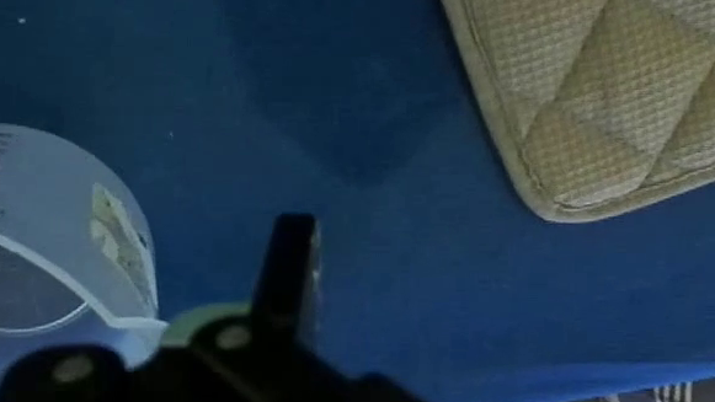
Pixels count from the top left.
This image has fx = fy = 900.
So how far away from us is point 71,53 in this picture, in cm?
~33.4 centimeters
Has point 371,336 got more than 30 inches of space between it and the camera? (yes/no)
No
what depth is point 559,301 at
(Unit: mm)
~392 millimeters
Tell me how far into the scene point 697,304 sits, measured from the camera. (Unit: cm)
~40.0 centimeters
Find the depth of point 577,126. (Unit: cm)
~35.6 centimeters
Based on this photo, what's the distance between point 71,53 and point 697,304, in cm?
~28.3 centimeters
